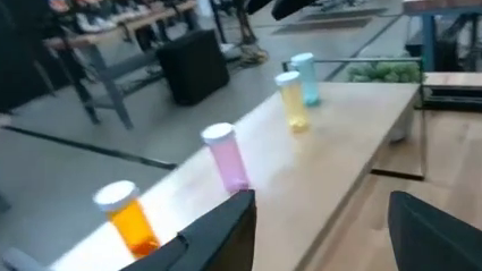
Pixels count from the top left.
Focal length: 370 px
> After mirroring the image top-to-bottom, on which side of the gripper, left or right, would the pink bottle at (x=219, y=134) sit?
left
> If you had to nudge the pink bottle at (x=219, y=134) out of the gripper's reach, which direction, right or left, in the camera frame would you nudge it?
left
